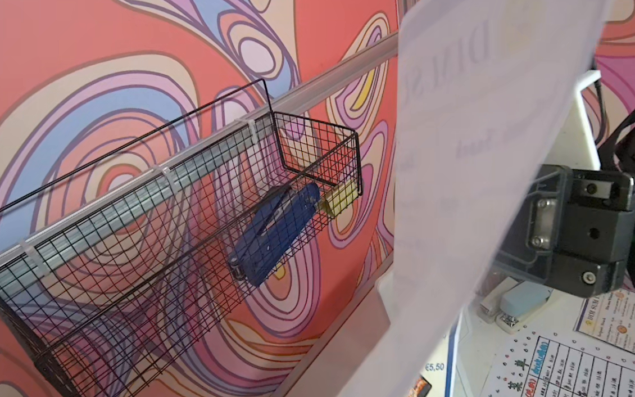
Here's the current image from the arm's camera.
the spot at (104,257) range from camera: 45.5 cm
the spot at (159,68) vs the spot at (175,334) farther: the spot at (175,334)
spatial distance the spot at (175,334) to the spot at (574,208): 52.1 cm
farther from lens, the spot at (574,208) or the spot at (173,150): the spot at (173,150)
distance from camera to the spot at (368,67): 69.3 cm
